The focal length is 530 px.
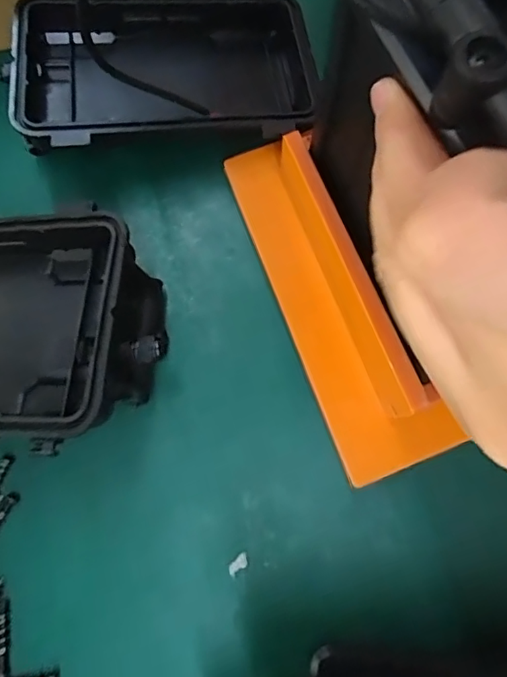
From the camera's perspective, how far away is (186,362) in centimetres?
29.3

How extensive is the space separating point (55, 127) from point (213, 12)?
0.415 feet

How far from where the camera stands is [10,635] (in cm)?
27.8

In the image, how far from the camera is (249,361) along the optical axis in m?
0.295

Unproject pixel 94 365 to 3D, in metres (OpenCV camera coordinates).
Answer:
(-0.067, 0.006, 0.231)

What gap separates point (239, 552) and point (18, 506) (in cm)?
10.6

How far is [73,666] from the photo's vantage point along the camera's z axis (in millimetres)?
277

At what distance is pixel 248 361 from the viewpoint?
0.969ft

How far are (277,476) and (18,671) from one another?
0.438ft

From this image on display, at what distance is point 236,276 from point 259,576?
13.7 cm

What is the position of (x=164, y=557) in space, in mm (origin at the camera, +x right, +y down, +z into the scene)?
(-42, 91, 283)

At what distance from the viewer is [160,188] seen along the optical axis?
303 mm

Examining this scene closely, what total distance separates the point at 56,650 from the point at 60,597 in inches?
0.72

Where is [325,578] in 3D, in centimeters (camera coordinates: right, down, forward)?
(3.1, 9.5, 27.6)

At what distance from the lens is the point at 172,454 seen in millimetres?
288

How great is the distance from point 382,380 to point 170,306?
116 mm

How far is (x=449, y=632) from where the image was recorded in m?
0.257

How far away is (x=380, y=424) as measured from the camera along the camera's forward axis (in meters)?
0.270
